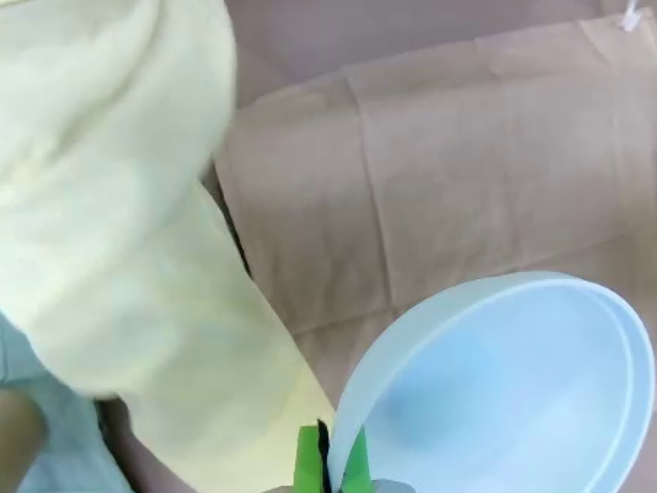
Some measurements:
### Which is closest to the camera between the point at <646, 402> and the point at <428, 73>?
point at <646, 402>

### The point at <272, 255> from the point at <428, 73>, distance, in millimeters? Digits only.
180

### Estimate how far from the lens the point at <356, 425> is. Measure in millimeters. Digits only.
134

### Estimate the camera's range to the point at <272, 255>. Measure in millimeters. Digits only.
367

